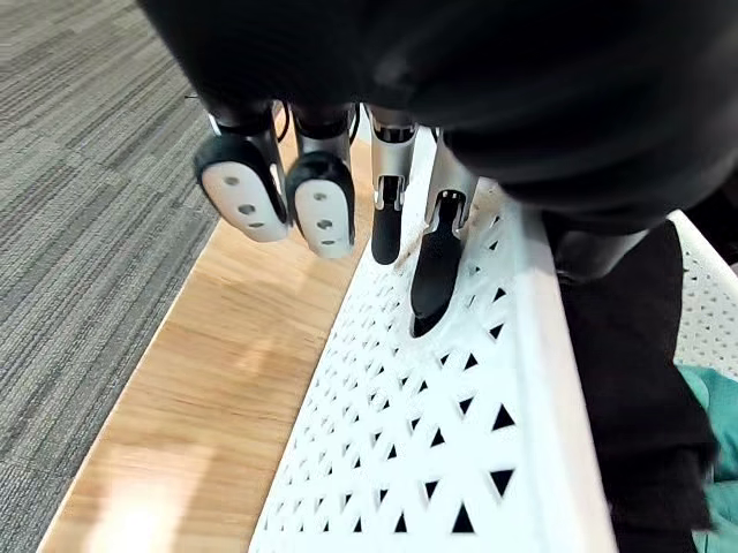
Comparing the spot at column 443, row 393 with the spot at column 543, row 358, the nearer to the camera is the spot at column 543, row 358.
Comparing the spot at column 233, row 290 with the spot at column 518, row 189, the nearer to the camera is the spot at column 518, row 189.
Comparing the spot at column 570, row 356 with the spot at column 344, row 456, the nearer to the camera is the spot at column 570, row 356.
